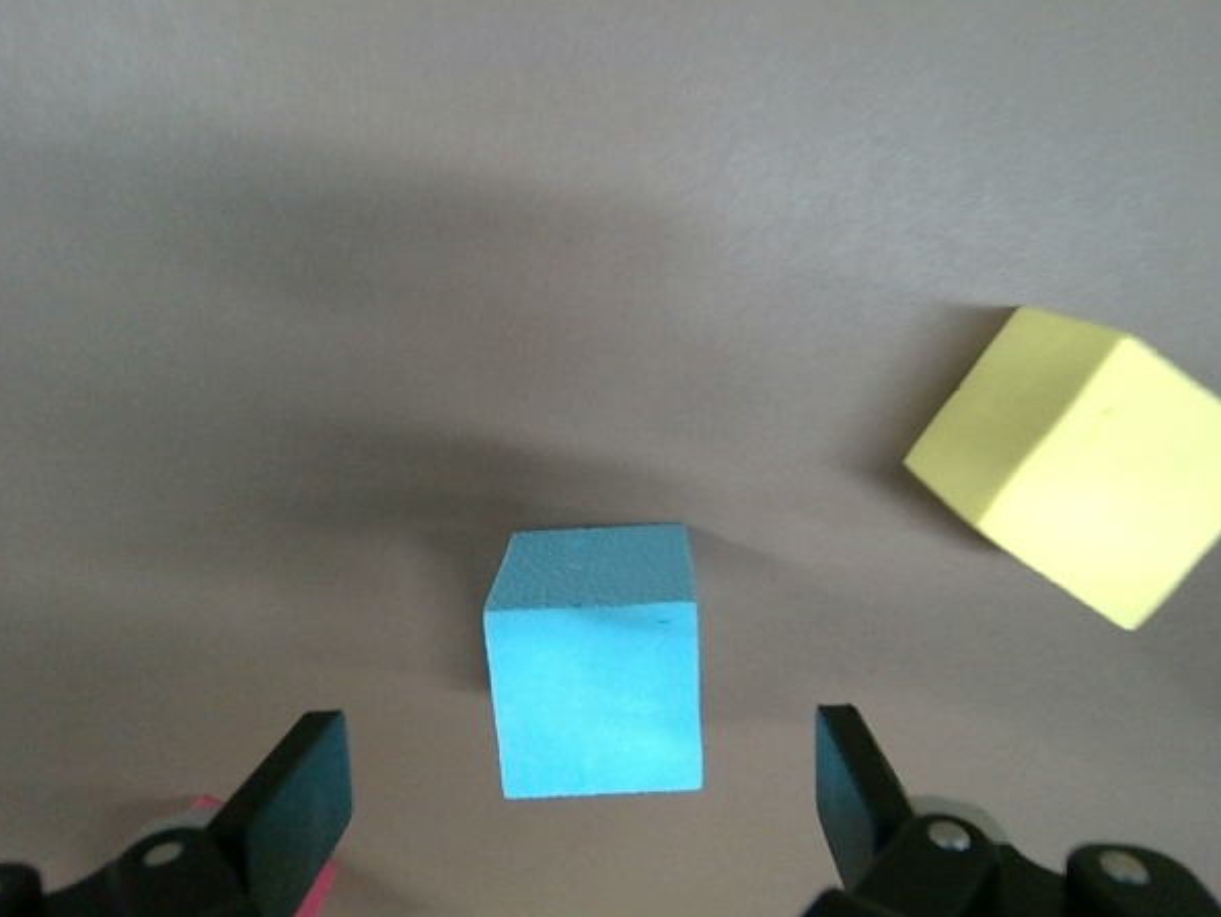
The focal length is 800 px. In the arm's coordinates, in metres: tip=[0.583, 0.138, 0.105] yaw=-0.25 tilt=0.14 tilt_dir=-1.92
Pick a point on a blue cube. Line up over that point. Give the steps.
Blue cube: pixel (595, 663)
Spot straight below the gripper: (598, 582)
Gap right in the picture ≈ 0.000 m
Gap up in the picture ≈ -0.019 m
Picture right, in the arm's axes = (cos(yaw), sin(yaw)) = (cos(-0.25), sin(-0.25)) = (0.969, -0.247)
Picture up, in the arm's axes = (-sin(yaw), cos(yaw)) = (0.247, 0.969)
Move = gap right · picture right + gap up · picture up = 0.000 · (0.969, -0.247) + (-0.019) · (0.247, 0.969) = (-0.005, -0.018) m
New position = tip + move = (0.583, 0.138) + (-0.005, -0.018) = (0.578, 0.120) m
Length of the move = √((-0.005)² + (-0.018)²) = 0.019 m
Lined up before moving (within 0.02 m)? 0.019 < 0.02, so yes
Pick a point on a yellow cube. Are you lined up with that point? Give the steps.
Yellow cube: pixel (1092, 461)
Spot straight below the gripper: (598, 582)
Gap right in the picture ≈ 0.130 m
Gap up in the picture ≈ 0.036 m
Picture right, in the arm's axes = (cos(yaw), sin(yaw)) = (cos(-0.25), sin(-0.25)) = (0.969, -0.247)
Picture up, in the arm's axes = (-sin(yaw), cos(yaw)) = (0.247, 0.969)
Move = gap right · picture right + gap up · picture up = 0.130 · (0.969, -0.247) + 0.036 · (0.247, 0.969) = (0.135, 0.003) m
New position = tip + move = (0.583, 0.138) + (0.135, 0.003) = (0.718, 0.141) m
Length of the move = √(0.135² + 0.003²) = 0.135 m
Lined up (within 0.02 m)? 0.135 ≥ 0.02, so no
